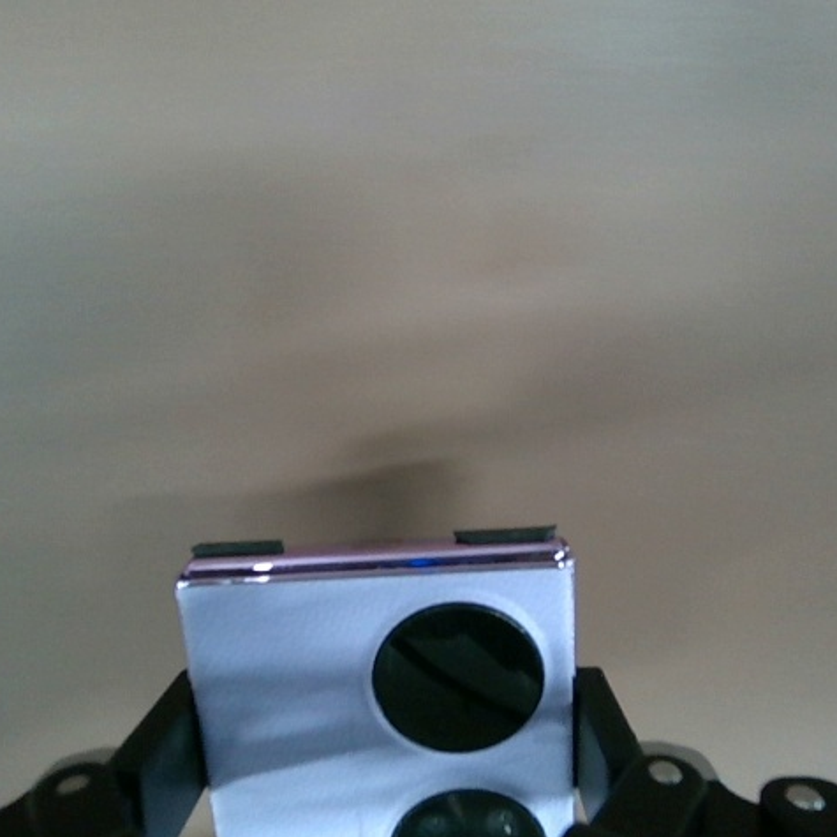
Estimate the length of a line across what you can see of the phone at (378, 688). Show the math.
Actual size ≈ 7.3 cm
Opposite edges: (194, 692), (571, 685)
Size in the image = √((571 - 194)² + (692 - 685)²) = 377 px
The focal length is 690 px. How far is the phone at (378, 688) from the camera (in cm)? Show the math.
Distance from the camera = focal length × actual size / size in the image = 690 × 7.3 / 377 = 13.4 cm
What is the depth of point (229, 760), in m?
0.13
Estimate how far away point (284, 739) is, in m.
0.13
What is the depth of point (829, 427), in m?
0.19
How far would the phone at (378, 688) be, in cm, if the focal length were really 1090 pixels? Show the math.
Distance from the camera = focal length × actual size / size in the image = 1090 × 7.3 / 377 = 21.1 cm
